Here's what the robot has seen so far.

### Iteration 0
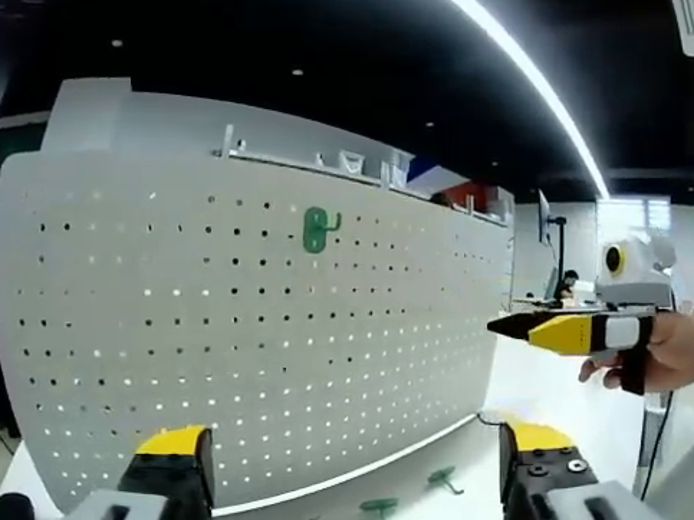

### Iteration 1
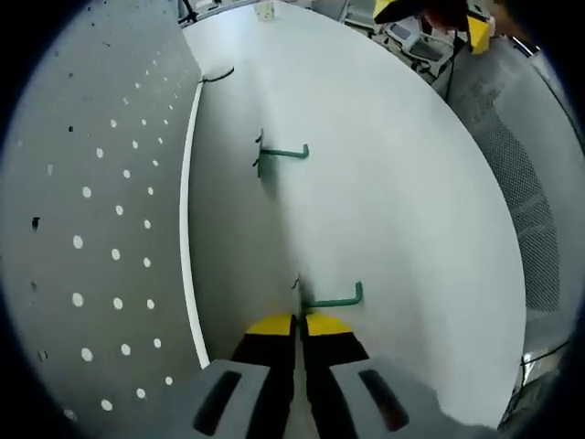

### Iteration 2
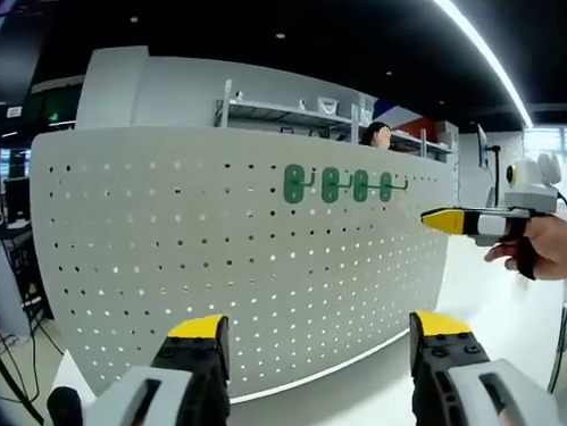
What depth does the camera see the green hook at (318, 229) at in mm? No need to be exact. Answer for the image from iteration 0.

298 mm

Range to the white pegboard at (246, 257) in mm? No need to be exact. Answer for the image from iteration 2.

263 mm

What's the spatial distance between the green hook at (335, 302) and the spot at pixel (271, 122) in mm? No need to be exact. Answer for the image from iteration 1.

175 mm

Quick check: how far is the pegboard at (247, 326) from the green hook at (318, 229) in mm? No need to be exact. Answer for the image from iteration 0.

115 mm

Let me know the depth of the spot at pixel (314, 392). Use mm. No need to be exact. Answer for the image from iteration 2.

302 mm

